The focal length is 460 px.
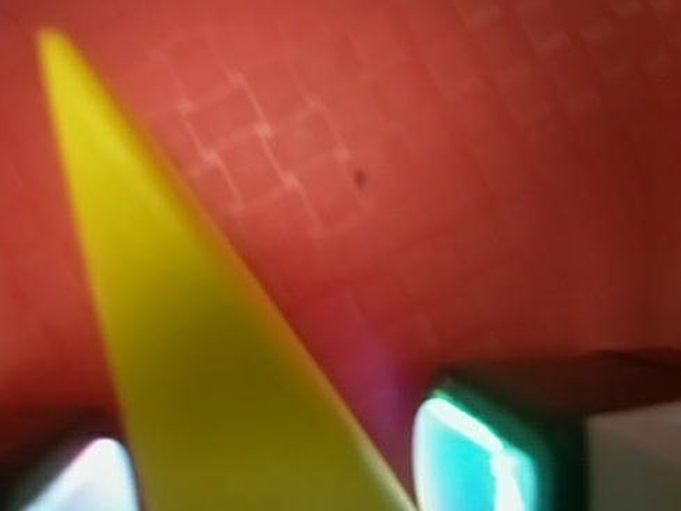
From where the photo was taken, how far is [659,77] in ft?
0.29

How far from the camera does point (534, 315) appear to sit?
0.276ft

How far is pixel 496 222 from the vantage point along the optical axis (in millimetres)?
83

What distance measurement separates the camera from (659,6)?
89 millimetres
